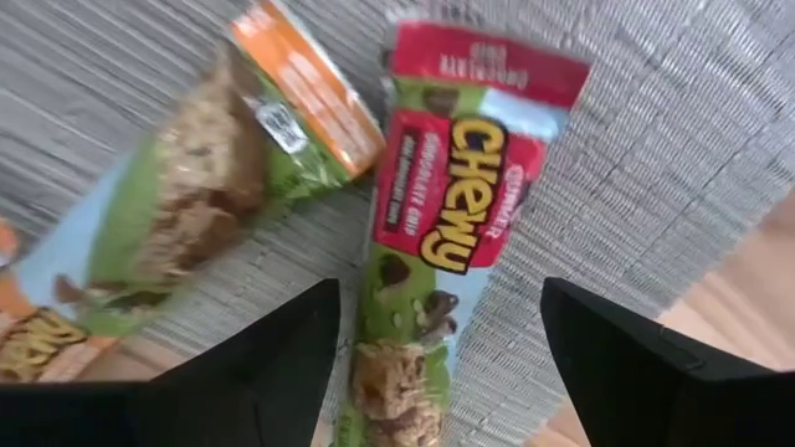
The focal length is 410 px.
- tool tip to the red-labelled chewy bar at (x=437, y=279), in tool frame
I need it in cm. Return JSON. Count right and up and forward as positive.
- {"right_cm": -0.3, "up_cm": 1.1, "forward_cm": -1.4}
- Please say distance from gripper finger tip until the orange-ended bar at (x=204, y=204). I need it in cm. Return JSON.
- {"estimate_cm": 6.3}
